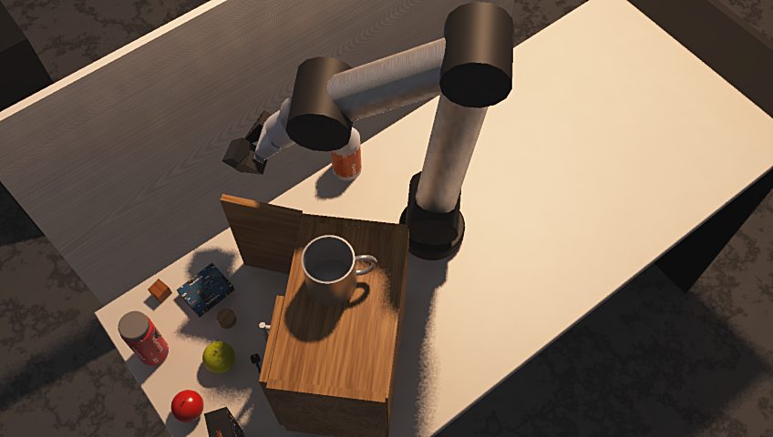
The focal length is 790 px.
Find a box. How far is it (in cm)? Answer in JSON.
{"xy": [205, 289], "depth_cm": 164.2}
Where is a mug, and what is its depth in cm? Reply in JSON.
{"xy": [331, 267], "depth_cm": 137.9}
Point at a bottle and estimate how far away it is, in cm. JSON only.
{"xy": [348, 158], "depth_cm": 172.0}
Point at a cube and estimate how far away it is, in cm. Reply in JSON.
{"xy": [159, 290], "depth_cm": 163.5}
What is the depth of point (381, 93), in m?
1.25
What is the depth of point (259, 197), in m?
2.39
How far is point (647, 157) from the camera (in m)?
1.82
